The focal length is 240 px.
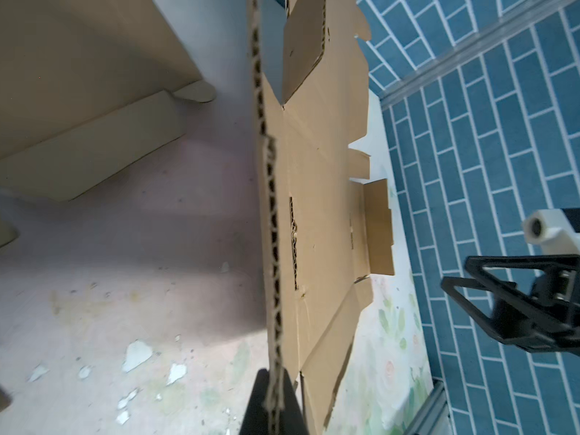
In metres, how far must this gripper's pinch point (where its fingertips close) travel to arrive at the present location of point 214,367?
0.151

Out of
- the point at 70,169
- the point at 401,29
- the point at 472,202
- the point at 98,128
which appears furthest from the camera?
the point at 472,202

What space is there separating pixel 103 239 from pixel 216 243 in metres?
0.095

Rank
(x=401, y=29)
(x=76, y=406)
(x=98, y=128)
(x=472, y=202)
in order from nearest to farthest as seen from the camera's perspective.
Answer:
1. (x=76, y=406)
2. (x=98, y=128)
3. (x=401, y=29)
4. (x=472, y=202)

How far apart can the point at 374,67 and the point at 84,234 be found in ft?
2.366

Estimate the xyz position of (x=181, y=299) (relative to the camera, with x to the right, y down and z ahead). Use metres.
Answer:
(-0.096, 0.068, 0.202)

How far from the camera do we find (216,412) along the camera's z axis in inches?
7.88

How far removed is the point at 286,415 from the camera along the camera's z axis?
0.065m

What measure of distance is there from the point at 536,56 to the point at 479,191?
26.9 centimetres

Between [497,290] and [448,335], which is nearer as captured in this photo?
[497,290]

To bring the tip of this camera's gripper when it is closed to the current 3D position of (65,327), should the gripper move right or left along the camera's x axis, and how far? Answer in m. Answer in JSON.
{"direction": "left", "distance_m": 0.139}

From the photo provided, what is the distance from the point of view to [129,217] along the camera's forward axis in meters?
0.187

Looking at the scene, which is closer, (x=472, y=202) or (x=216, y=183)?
(x=216, y=183)

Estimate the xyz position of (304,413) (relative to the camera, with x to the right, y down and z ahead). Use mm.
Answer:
(7, 97, 122)

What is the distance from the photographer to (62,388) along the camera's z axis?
5.29 inches

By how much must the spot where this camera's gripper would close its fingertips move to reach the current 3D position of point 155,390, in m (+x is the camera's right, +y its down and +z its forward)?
(-0.095, 0.067, 0.081)

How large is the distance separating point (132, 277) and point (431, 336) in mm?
730

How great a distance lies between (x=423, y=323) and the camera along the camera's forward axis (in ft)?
2.202

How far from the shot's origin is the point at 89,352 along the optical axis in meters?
0.149

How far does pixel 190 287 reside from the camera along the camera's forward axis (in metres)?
0.210

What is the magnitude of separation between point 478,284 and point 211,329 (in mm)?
311

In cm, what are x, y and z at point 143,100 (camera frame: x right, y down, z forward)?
(-13.4, -9.8, 21.9)

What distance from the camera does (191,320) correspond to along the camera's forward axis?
20.3 centimetres

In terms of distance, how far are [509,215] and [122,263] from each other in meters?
0.732

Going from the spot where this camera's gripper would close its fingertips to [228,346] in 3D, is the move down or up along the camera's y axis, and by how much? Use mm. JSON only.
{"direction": "down", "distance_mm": 59}

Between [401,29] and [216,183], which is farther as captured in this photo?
[401,29]

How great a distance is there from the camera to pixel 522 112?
0.589 m
